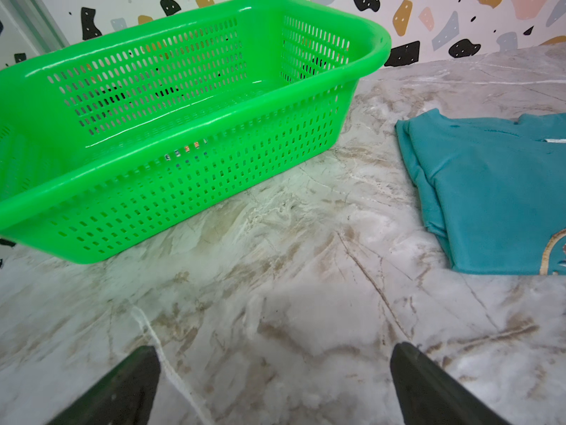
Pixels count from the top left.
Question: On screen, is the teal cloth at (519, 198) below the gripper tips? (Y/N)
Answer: N

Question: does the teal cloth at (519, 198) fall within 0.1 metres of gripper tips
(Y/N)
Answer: N

